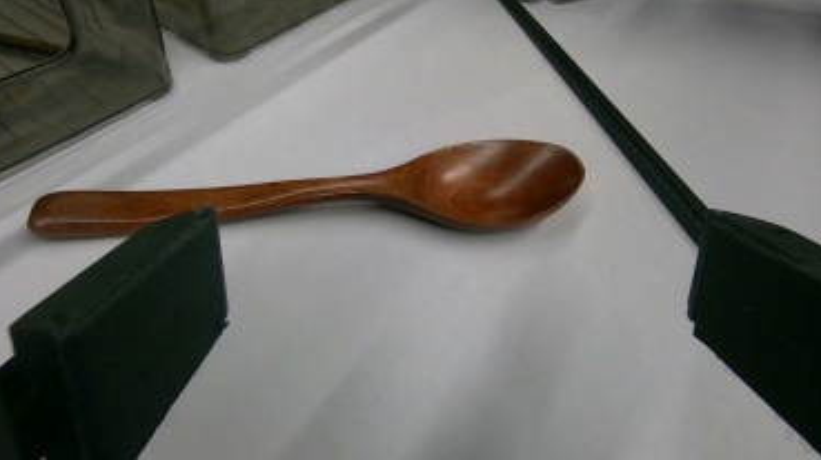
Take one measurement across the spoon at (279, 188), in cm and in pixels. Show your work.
Actual span ≈ 17.6 cm
Endpoints: (56, 192), (578, 184)
Span in the image = √((578 - 56)² + (192 - 184)²) = 522 px
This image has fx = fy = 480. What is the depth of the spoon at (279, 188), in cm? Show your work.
Distance = focal length · actual span / span in the image = 480 · 17.6 / 522 = 16.2 cm
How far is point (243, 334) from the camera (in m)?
0.139
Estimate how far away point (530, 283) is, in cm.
16.5
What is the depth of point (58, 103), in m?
0.167
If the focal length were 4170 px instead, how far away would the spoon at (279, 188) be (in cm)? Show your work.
Distance = focal length · actual span / span in the image = 4170 · 17.6 / 522 = 140.6 cm
